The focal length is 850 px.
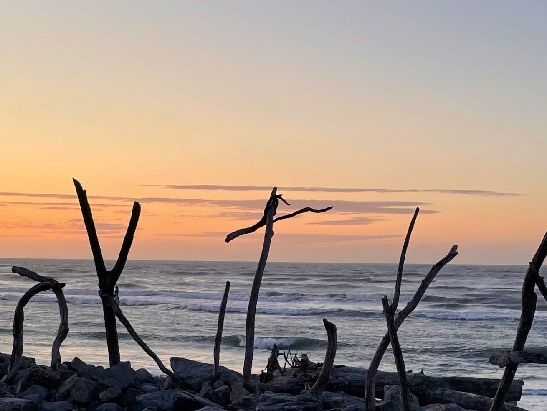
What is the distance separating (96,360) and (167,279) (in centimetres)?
4440

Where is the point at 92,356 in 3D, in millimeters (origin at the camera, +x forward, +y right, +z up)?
(19290, -4185, -3508)

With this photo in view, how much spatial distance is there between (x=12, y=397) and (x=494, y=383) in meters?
6.04

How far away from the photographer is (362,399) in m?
9.28

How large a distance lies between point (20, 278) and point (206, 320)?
3550 centimetres

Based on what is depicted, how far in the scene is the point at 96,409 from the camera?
8629 millimetres

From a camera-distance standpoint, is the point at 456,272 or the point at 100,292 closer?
the point at 100,292

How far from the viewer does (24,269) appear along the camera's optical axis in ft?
32.4

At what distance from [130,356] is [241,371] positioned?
9.33 feet

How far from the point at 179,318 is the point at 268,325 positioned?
13.4 ft

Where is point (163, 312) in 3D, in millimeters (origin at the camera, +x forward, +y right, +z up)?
(36417, -4787, -4662)

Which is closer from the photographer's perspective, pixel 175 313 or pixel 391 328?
pixel 391 328

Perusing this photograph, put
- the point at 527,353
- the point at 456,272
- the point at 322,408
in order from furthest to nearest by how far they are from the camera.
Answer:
the point at 456,272, the point at 322,408, the point at 527,353

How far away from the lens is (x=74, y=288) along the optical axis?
50871 millimetres

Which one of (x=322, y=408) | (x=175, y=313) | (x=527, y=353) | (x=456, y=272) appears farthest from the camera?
(x=456, y=272)

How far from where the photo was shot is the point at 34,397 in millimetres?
8812

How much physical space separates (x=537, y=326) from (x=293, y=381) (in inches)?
909

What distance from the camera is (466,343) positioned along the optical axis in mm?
25908

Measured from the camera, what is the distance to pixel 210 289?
2084 inches

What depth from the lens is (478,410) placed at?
982 centimetres

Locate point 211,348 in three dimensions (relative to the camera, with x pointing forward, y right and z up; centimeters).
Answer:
(2317, -171, -397)

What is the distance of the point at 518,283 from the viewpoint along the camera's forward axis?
6253 cm

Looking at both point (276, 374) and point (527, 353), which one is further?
point (276, 374)
